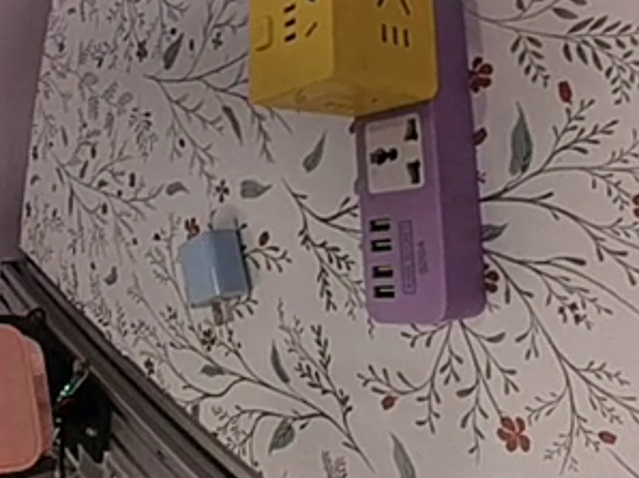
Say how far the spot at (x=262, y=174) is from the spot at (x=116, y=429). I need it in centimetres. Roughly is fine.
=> 30 cm
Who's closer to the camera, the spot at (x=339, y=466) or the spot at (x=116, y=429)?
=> The spot at (x=339, y=466)
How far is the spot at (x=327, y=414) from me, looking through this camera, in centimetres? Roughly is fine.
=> 42 cm
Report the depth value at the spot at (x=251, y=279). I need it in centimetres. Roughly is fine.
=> 47 cm
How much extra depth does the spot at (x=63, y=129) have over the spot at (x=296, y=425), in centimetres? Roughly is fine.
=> 25 cm
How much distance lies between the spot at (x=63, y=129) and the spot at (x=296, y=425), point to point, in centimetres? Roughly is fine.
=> 41 cm
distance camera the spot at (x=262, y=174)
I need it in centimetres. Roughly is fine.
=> 45 cm
